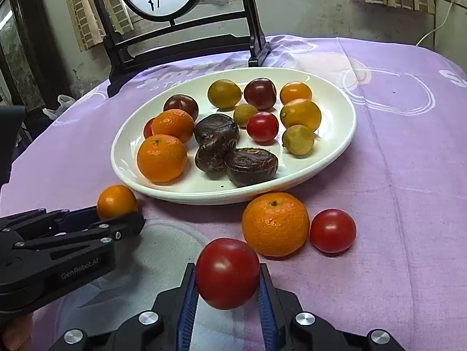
From the camera's viewpoint, the closer of the larger dimpled tangerine @ x=275, y=224 and the glossy red cherry tomato @ x=227, y=273 is the glossy red cherry tomato.
Measured across, the larger dimpled tangerine @ x=275, y=224 comes to 0.043 meters.
The real-world width of the glossy red cherry tomato @ x=227, y=273 is close to 0.029 meters.
